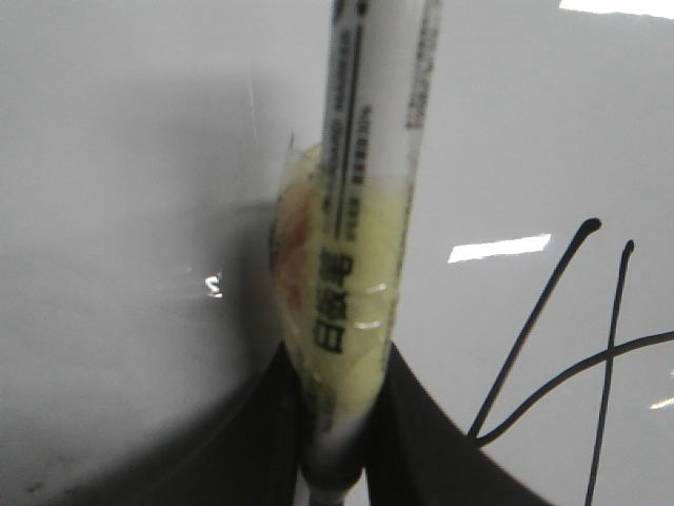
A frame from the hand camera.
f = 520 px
Point (642, 330) has a depth from the camera of 18.1 cm.
Relative to point (318, 216), point (651, 173) is further back by 8.7 cm.
Measured from the camera, point (565, 58) sits behind point (358, 277) by 6.9 cm.
The depth of point (628, 378) is 18.0 cm.
